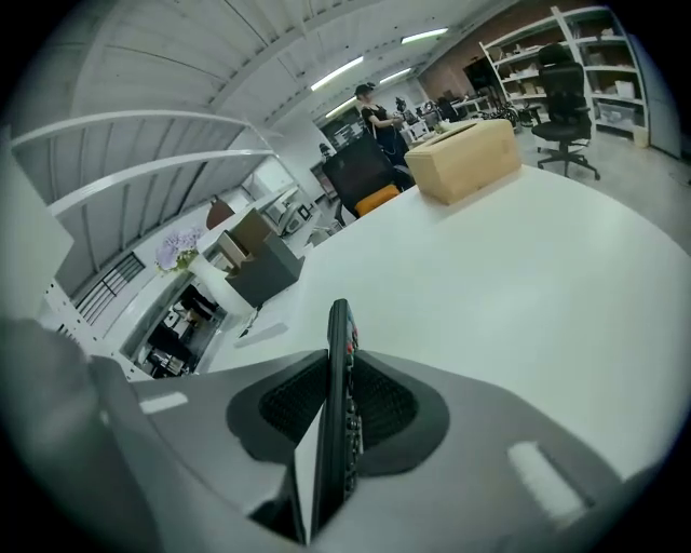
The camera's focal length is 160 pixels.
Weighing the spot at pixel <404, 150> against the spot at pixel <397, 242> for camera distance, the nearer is the spot at pixel <397, 242>.
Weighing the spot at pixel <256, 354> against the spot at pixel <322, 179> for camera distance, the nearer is the spot at pixel <256, 354>.
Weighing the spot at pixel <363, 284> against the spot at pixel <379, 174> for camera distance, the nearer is the spot at pixel <363, 284>.
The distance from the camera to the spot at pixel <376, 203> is 45.2 inches.
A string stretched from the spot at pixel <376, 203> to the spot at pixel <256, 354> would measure 46.4 inches.
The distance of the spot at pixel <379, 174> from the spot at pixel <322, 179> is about 161.1 inches.
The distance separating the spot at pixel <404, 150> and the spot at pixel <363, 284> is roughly 92.9 inches.
